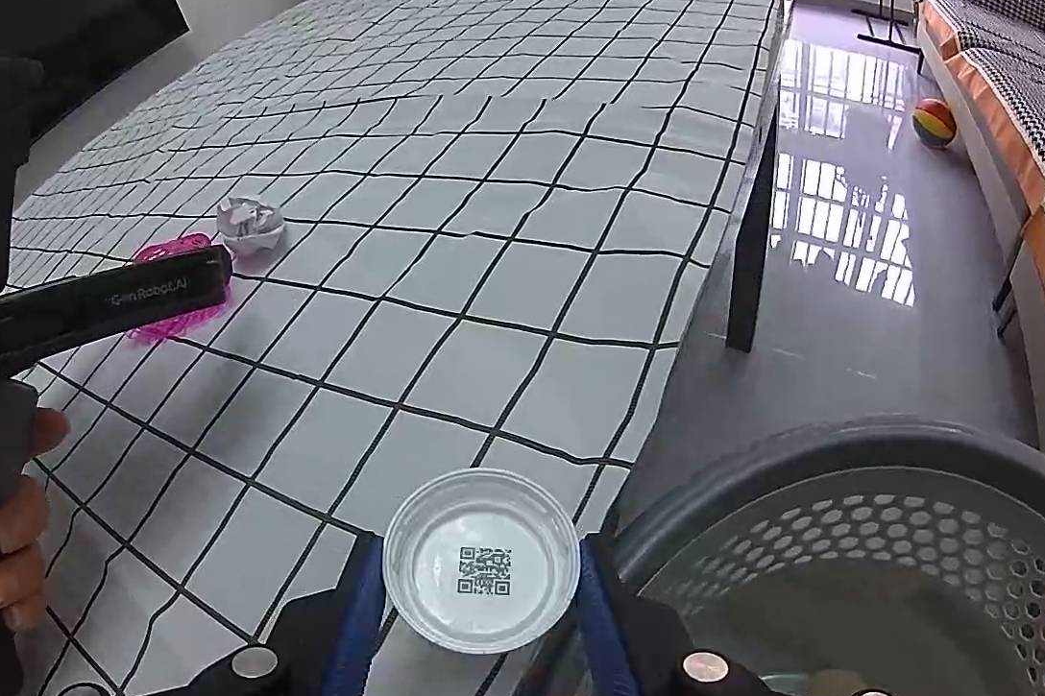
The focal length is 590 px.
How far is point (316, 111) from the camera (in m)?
0.41
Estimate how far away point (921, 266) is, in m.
1.13
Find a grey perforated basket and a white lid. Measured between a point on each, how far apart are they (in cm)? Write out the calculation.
Grey perforated basket: pixel (915, 480), depth ≈ 18.5 cm
White lid: pixel (483, 562), depth ≈ 12.5 cm
Gap in the image plane ≈ 17.2 cm
Depth gap = 18.5 − 12.5 = 6.0 cm
Distance = √(gap in the image plane² + depth gap²) = √(17.2² + 6.0²) = 18.2 cm
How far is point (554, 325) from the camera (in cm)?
21.3
